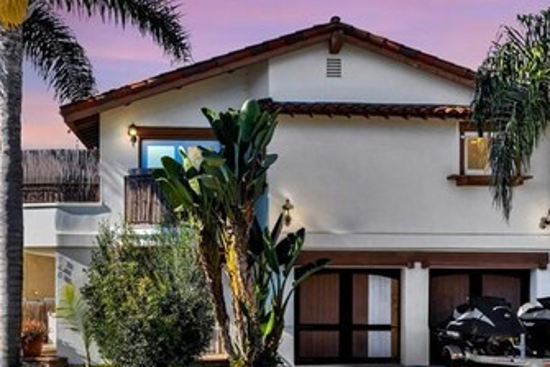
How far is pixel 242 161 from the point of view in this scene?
14.9m

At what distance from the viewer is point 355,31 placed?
57.8ft

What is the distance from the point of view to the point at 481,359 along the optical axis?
13812 mm

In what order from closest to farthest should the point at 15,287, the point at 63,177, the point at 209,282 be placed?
the point at 15,287 < the point at 209,282 < the point at 63,177

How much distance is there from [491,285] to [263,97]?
23.2 feet

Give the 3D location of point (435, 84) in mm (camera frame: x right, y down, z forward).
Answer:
(3745, -2299, 18090)

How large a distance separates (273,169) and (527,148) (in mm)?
5530

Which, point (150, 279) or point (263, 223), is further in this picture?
point (263, 223)

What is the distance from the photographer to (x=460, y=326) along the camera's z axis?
1468 centimetres

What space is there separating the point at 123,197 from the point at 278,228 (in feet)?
12.7

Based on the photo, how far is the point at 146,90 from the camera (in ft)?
57.1

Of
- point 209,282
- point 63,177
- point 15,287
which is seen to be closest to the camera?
point 15,287

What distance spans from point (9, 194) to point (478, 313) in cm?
868

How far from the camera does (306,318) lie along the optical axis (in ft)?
58.6

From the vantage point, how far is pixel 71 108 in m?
17.2

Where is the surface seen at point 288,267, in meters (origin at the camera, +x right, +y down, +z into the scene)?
(0.27, 1.73, 15.51)

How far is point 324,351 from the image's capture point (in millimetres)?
17910

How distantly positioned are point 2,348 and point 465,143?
10990mm

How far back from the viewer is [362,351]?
17958 millimetres

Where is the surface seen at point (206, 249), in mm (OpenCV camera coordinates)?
(-1355, 1309, 14940)

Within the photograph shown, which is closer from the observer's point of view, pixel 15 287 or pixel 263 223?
pixel 15 287

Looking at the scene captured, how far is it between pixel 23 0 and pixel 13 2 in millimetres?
178
